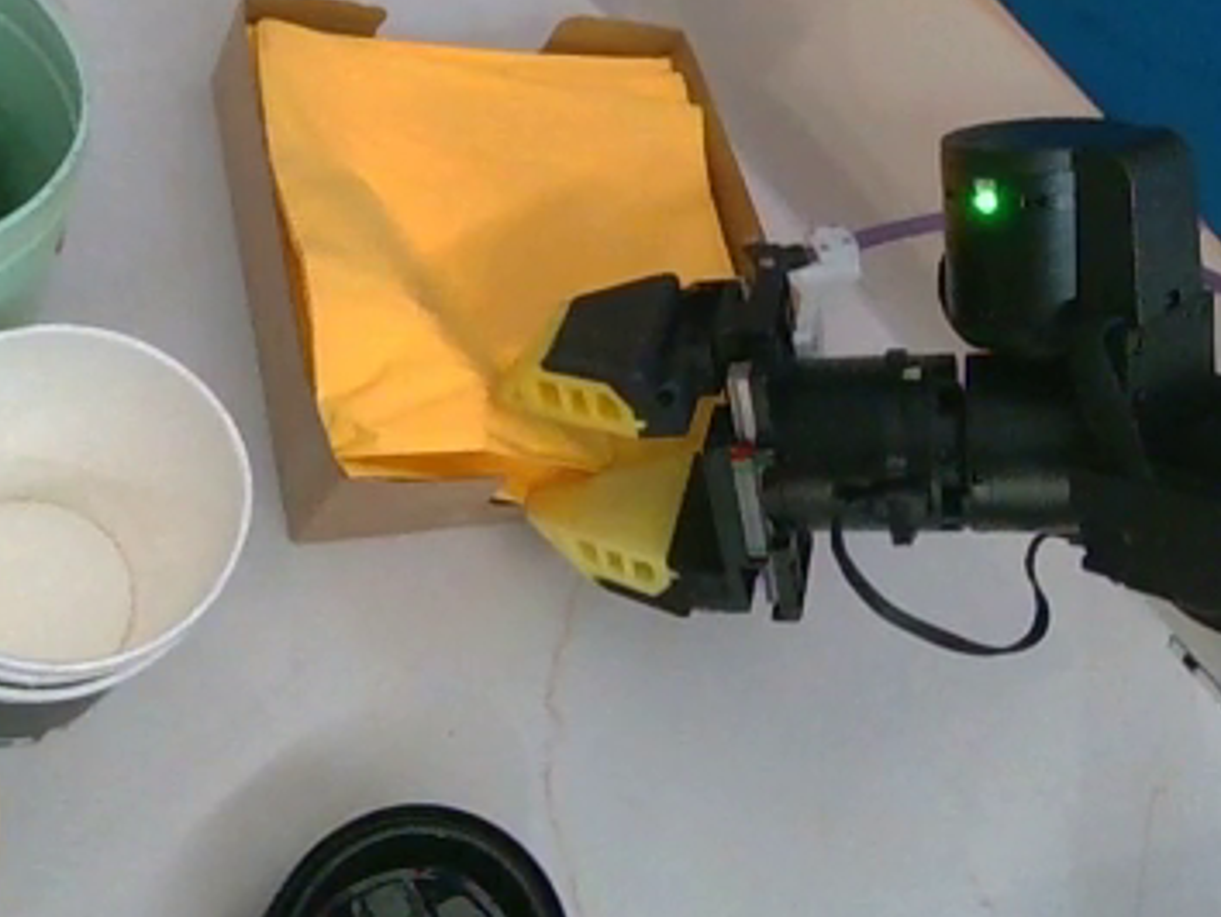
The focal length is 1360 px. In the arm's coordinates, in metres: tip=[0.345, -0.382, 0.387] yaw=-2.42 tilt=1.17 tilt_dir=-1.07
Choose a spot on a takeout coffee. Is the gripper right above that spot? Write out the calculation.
Takeout coffee: pixel (50, 522)
Where the gripper would land: below the image
Error right in the image ≈ -0.037 m
Error up in the image ≈ 0.154 m
Image right, in the arm's axes = (cos(yaw), sin(yaw)) = (cos(-2.42), sin(-2.42)) = (-0.751, -0.661)
Image up, in the arm's axes = (-sin(yaw), cos(yaw)) = (0.661, -0.751)
Move = error right × image right + error up × image up = -0.037 × (-0.751, -0.661) + 0.154 × (0.661, -0.751) = (0.130, -0.091) m
Target = tip + move = (0.345, -0.382) + (0.130, -0.091) = (0.475, -0.473) m
Distance to move = √(0.130² + (-0.091)²) = 0.159 m
Lined up (within 0.02 m)? 0.159 ≥ 0.02, so no
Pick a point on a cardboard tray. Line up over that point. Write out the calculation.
Cardboard tray: pixel (274, 298)
Where the gripper would land: below the image
Error right in the image ≈ 0.015 m
Error up in the image ≈ 0.256 m
Image right, in the arm's axes = (cos(yaw), sin(yaw)) = (cos(-2.42), sin(-2.42)) = (-0.751, -0.661)
Image up, in the arm's axes = (-sin(yaw), cos(yaw)) = (0.661, -0.751)
Move = error right × image right + error up × image up = 0.015 × (-0.751, -0.661) + 0.256 × (0.661, -0.751) = (0.158, -0.202) m
Target = tip + move = (0.345, -0.382) + (0.158, -0.202) = (0.503, -0.584) m
Distance to move = √(0.158² + (-0.202)²) = 0.256 m
Lined up before moving (within 0.02 m)? 0.256 ≥ 0.02, so no
